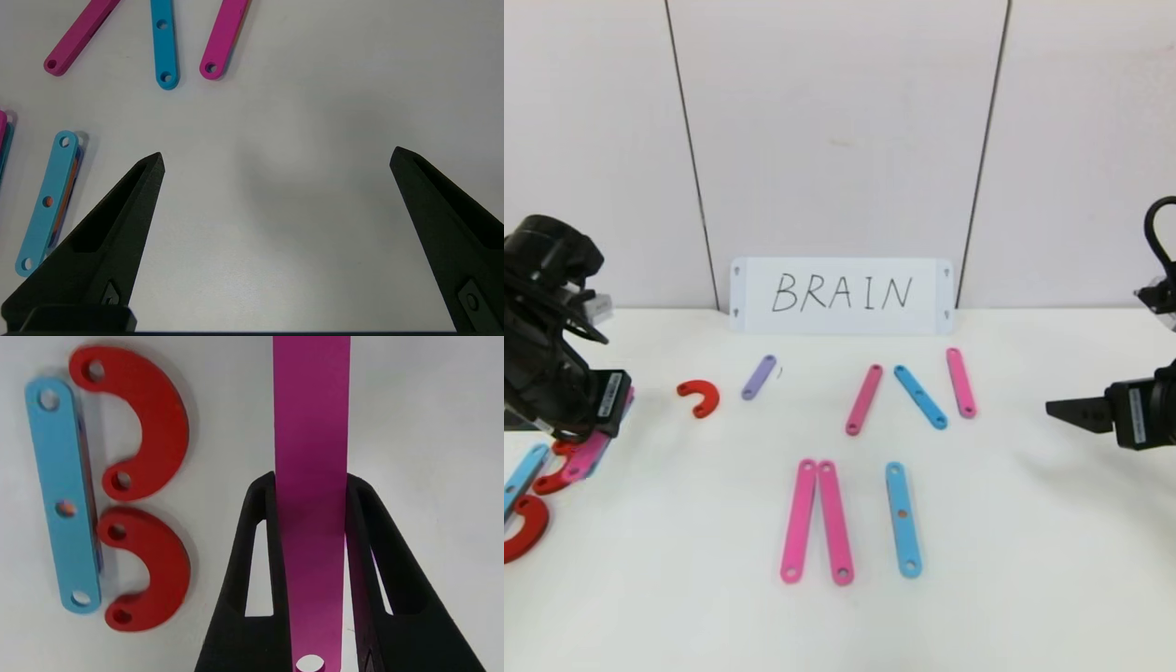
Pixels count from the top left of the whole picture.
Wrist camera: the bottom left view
Report the longest visible dimension of the light blue strip at pixel (63, 494). No need to be exact.
It's 5 in long.
Hey, how wide's the light blue strip at pixel (63, 494)? No need to be exact.
Maybe 1 in.
For this image, determine the depth of the light blue strip at pixel (63, 494). No need to be exact.
The camera is 8 in from the light blue strip at pixel (63, 494).
